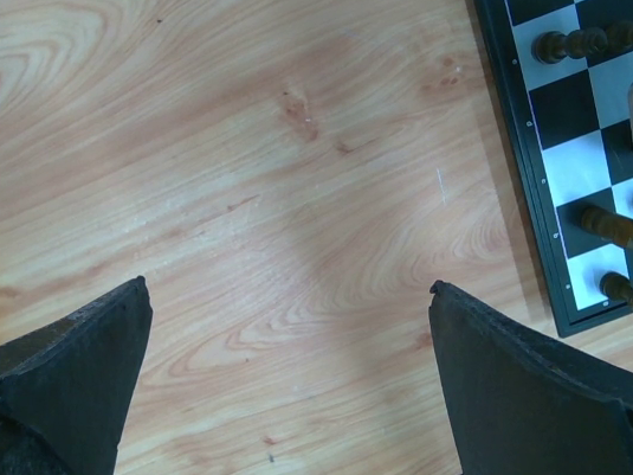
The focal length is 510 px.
What's the 3D distance the spot at (428, 283) to the spot at (379, 50)?
(A) 23.6 cm (B) 14.9 cm
Answer: B
Is the spot at (226, 474) set back farther from the camera than the spot at (531, 171)?
(A) Yes (B) No
Answer: A
Range to the spot at (379, 50)?
(A) 29.3 cm (B) 20.0 cm
Answer: A
Could you tell me how far apart the spot at (226, 474) and the spot at (622, 271) really are?
(A) 17.0 cm (B) 5.6 cm (C) 29.7 cm (D) 9.7 cm
Answer: C
Kindly provide the distance between the spot at (492, 219) and the spot at (531, 171).
(A) 9.1 cm (B) 6.1 cm (C) 4.1 cm
Answer: C
Depth of the spot at (492, 219) from the viewer?
(A) 50.2 cm (B) 33.0 cm
Answer: B
What's the depth of the spot at (385, 183) in this frame?
(A) 21.2 cm (B) 31.6 cm
Answer: B
